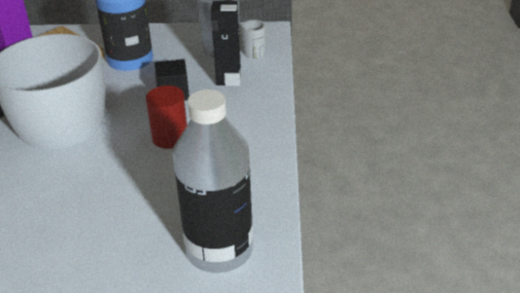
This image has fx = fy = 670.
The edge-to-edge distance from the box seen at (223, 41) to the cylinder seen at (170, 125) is 95 mm.
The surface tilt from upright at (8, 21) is 0°.
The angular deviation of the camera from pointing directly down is 51°.
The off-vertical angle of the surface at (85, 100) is 4°.
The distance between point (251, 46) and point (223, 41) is 85 mm.
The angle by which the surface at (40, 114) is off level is 86°.
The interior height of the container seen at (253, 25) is 37 mm.
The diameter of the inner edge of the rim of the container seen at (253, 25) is 27 mm.
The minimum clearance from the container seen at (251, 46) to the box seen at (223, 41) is 41 mm.
